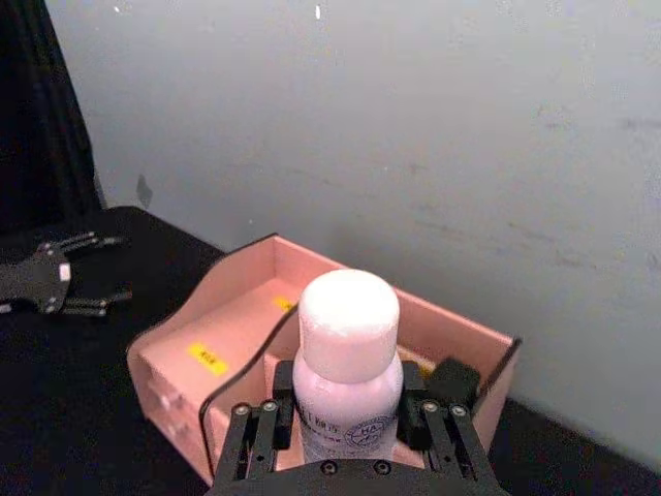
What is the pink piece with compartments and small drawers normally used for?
It is normally used for storing and organising small items.
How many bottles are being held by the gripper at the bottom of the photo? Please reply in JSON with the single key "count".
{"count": 1}
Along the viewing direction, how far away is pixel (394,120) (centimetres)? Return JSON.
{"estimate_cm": 41.3}
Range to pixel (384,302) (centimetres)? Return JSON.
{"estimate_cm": 12.7}
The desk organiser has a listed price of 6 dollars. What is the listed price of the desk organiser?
6 dollars
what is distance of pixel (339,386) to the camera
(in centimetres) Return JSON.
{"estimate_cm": 13.1}
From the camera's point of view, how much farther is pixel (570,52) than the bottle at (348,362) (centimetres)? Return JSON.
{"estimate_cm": 17.4}
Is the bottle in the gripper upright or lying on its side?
The bottle is upright.
